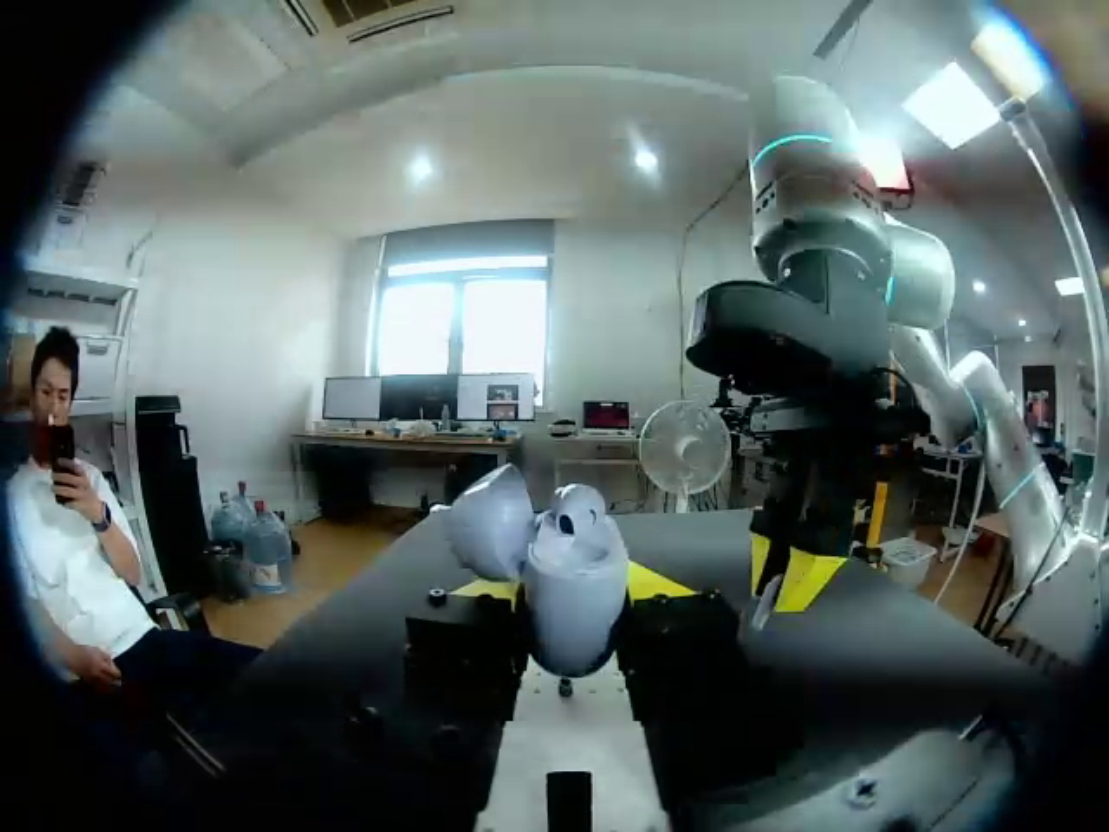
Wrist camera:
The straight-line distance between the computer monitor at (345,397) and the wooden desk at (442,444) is 115.6 cm.
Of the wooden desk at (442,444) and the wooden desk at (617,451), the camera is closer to the wooden desk at (442,444).
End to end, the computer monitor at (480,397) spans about 54.9 cm.
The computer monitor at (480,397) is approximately 32.1 cm in width.
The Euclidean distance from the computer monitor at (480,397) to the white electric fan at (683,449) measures 171.2 cm.
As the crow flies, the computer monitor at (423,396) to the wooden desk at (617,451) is 146.0 cm.
